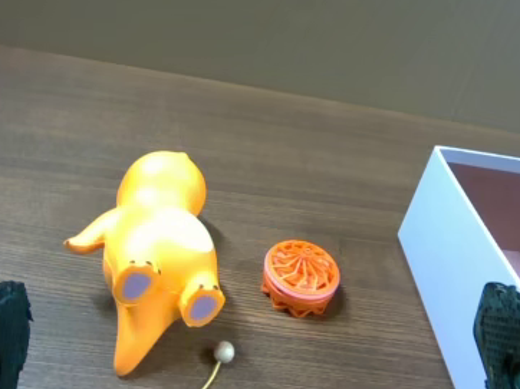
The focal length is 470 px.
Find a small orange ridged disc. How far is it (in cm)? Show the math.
Pixel: (300, 284)
Opposite edges: (265, 261), (332, 295)
Size in pixels = sqrt((332 - 265)^2 + (295 - 261)^2) = 75 px
Actual size: about 4.8 cm
Distance = focal length * actual size / size in pixels = 470 * 4.8 / 75 = 30.1 cm
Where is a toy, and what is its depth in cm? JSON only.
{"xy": [150, 233], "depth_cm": 25.1}
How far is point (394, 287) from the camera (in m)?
0.347
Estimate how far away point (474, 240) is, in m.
0.272
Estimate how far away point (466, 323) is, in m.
0.270
